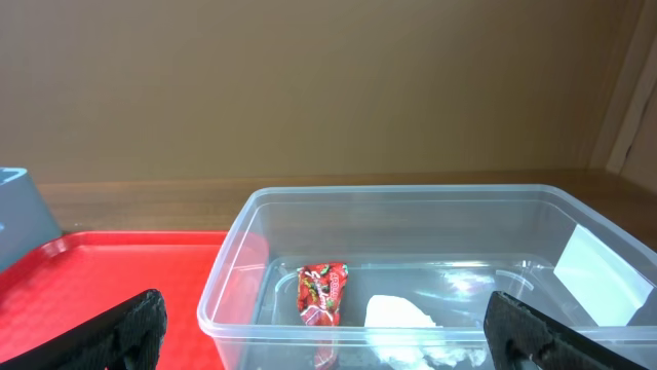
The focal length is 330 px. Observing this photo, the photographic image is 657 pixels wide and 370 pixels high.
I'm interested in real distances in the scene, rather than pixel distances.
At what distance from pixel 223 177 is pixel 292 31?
0.287 m

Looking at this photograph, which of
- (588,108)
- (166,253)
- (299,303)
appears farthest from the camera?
(588,108)

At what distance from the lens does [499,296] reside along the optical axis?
88 mm

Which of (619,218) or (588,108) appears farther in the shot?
(588,108)

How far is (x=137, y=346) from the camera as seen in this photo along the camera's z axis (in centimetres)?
8.1

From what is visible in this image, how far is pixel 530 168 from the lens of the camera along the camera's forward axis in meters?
0.620

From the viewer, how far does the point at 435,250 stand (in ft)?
1.200

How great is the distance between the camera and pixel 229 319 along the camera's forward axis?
0.236 metres

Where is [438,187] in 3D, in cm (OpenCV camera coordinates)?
(11.6, 0.4, 34.0)

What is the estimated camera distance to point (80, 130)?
1.928 feet

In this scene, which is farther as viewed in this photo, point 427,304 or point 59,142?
point 59,142

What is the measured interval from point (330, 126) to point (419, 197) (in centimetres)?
28.6

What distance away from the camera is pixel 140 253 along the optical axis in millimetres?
418

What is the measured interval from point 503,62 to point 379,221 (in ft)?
1.252

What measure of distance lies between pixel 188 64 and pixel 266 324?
43.1 centimetres

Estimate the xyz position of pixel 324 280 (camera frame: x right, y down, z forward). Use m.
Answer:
(0.000, 0.101, 0.350)

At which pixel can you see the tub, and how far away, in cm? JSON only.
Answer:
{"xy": [412, 200], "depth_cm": 34.1}

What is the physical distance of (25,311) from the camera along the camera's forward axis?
33.6 centimetres
